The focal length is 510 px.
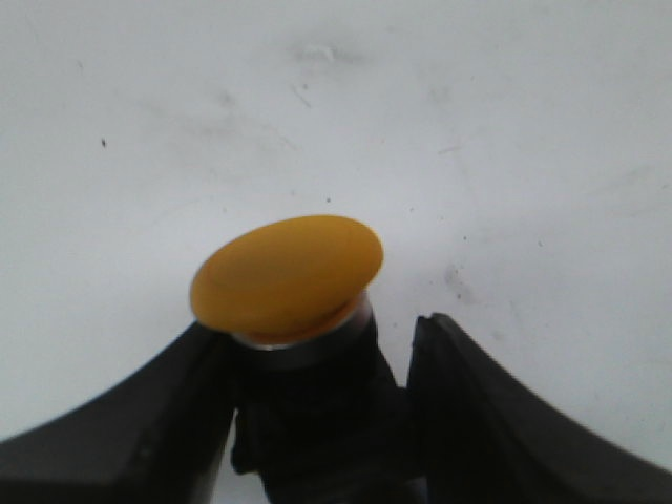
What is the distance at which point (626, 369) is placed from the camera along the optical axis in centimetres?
19.1

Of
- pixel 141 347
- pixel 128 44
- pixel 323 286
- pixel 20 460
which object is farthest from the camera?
pixel 128 44

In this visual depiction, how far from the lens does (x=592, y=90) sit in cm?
21.3

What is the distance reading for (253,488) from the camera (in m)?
0.169

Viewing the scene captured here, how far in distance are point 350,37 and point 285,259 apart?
0.454 ft

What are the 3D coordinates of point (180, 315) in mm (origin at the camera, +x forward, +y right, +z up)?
(182, -55, -31)

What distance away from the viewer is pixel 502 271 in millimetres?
195

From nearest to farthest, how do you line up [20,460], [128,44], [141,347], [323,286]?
[20,460] < [323,286] < [141,347] < [128,44]

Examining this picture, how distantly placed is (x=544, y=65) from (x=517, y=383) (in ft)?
0.543

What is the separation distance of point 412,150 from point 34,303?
147 mm

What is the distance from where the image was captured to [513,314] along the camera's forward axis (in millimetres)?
192

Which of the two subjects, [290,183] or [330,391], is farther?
[290,183]

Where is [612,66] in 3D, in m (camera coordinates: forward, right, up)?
(0.216, 0.115, 0.067)

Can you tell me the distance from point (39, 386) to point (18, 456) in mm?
130

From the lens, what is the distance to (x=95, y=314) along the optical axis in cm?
18.0

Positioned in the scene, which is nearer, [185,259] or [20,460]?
[20,460]

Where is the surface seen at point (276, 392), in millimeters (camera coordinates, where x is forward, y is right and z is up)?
(106, -12, -34)

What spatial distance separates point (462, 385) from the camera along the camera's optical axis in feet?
0.295

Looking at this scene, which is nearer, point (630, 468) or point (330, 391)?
point (630, 468)

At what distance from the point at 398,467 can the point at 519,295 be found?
4.18 inches

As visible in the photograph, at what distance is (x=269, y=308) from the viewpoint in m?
0.096

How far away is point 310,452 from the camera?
105 mm

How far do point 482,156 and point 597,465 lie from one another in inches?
5.99
